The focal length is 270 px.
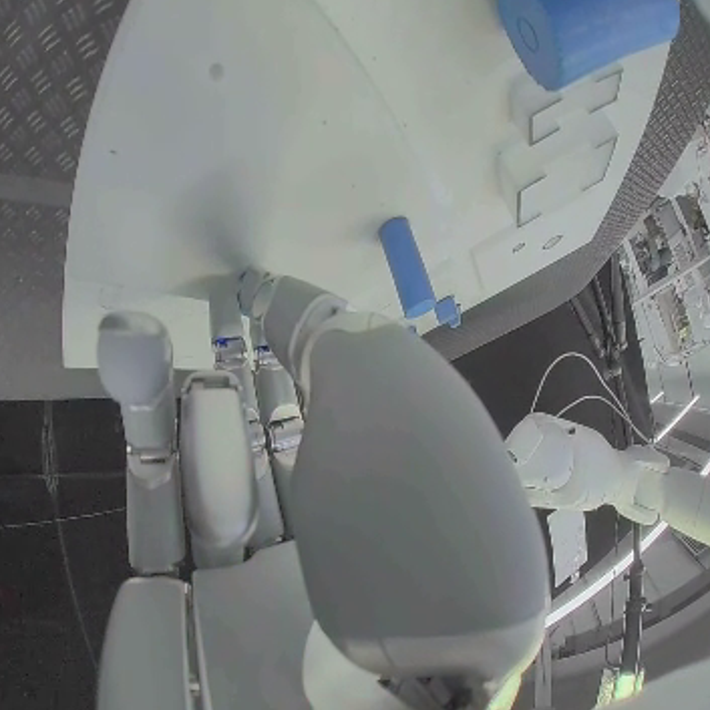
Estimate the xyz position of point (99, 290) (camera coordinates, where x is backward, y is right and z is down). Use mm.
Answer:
(-93, -122, -27)

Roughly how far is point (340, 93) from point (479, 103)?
0.062m

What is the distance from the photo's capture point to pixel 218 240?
0.358 feet

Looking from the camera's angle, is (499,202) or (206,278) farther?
(499,202)

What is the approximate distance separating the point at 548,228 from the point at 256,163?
0.231 m

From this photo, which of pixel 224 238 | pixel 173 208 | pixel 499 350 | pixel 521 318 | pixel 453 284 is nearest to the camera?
pixel 173 208

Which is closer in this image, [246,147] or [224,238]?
[246,147]

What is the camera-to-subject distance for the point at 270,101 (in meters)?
0.070

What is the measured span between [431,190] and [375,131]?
0.051 metres

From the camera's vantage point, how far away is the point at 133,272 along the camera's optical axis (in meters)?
0.098

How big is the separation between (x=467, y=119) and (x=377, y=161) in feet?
0.145

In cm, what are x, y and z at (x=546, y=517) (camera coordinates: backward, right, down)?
(-90.3, 81.9, 53.0)

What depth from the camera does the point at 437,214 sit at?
15.3 cm

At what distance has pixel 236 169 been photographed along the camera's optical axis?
8.5 centimetres

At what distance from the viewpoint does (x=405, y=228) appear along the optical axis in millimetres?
126

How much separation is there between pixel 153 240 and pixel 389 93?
0.344ft

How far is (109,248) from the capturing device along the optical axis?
0.263ft

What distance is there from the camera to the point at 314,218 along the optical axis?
12.6 cm

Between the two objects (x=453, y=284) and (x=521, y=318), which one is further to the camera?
(x=521, y=318)

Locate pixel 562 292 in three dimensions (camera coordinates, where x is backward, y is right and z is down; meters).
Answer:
(-0.482, 0.443, -0.111)

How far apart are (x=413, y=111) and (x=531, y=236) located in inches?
6.55

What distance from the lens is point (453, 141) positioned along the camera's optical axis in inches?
4.28

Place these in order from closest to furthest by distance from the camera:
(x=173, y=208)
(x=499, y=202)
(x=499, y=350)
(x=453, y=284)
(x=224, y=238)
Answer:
1. (x=173, y=208)
2. (x=224, y=238)
3. (x=499, y=202)
4. (x=453, y=284)
5. (x=499, y=350)
